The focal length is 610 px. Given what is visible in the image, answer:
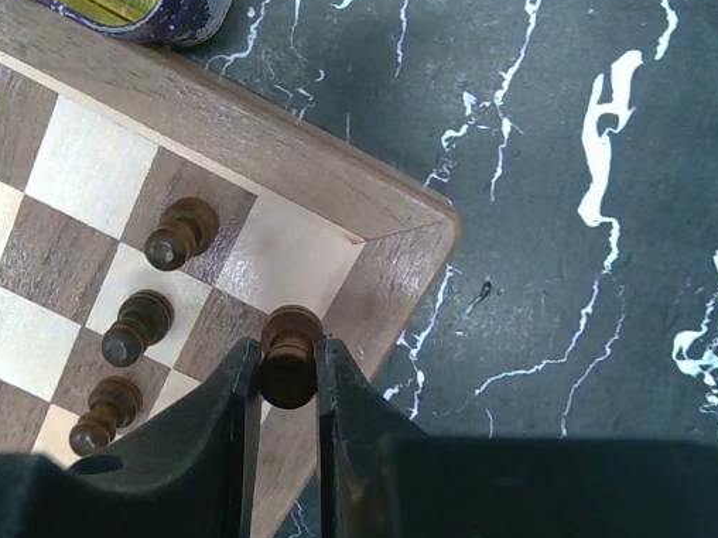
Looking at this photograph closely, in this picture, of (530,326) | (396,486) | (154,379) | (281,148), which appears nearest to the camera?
(396,486)

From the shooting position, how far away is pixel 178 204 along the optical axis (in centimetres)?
16.4

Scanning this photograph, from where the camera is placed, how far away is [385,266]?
17.6 centimetres

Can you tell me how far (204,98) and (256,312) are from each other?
0.062m

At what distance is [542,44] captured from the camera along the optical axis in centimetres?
18.2

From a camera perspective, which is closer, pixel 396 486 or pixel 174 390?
pixel 396 486

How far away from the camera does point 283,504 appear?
0.201m

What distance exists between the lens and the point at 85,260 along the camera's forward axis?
0.174 m

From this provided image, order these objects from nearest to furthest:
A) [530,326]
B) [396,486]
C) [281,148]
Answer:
[396,486], [281,148], [530,326]

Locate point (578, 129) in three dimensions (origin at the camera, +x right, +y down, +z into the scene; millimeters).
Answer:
(66, -42, 189)

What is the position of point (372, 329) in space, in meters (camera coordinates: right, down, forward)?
(0.004, 0.018, 0.182)

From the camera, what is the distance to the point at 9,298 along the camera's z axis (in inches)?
6.99

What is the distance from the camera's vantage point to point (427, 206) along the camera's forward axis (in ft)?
0.561

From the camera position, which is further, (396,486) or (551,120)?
(551,120)

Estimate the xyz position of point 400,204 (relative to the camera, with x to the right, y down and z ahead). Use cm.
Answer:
(1.1, -1.8, 17.0)

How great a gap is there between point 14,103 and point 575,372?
0.633 feet

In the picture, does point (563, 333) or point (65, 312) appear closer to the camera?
point (65, 312)

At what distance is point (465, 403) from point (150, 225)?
122 millimetres

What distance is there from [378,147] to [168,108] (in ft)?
0.209

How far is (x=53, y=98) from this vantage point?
0.526 feet

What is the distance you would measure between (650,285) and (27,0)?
0.661 ft

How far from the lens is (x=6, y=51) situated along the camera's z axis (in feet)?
0.514
